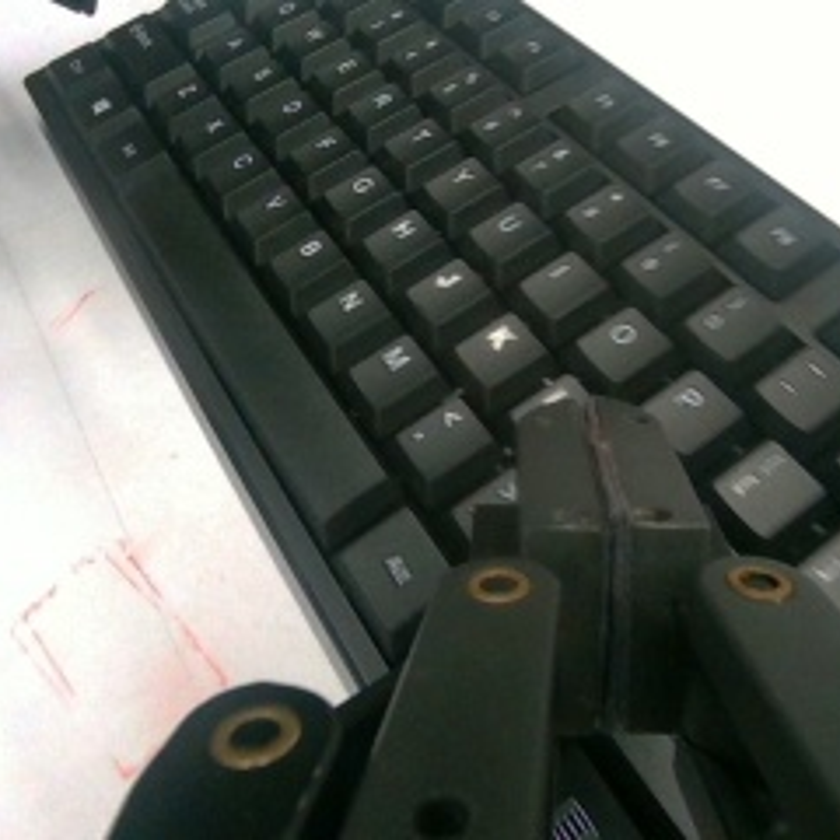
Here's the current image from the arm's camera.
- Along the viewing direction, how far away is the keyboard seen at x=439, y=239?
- approx. 6.4 in
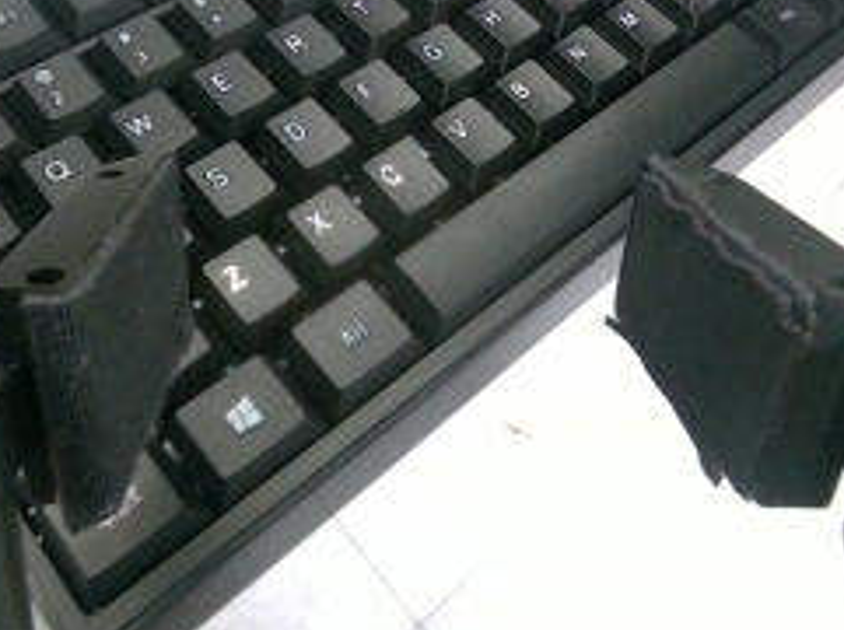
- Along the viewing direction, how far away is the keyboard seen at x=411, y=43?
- approx. 6.5 in
